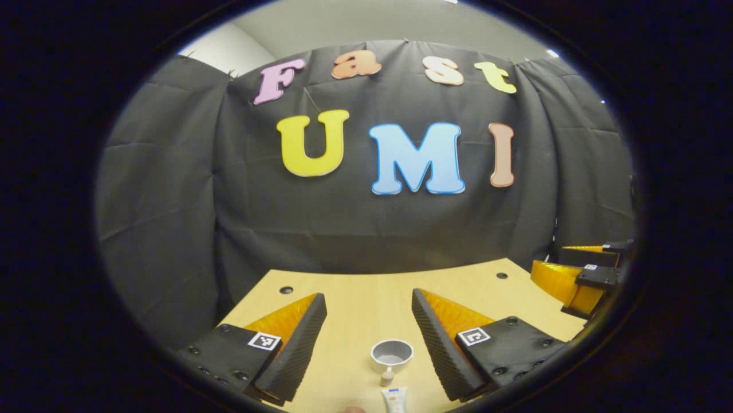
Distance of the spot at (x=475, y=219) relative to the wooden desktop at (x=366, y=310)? About 0.65 meters.
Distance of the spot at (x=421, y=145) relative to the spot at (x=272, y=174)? About 0.68 meters.
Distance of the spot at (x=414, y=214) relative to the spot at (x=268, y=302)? About 0.69 meters.
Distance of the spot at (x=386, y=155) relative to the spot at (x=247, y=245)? About 0.84 meters.
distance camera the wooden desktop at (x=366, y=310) About 0.49 meters.
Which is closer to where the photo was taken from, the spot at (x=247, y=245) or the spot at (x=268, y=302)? The spot at (x=268, y=302).
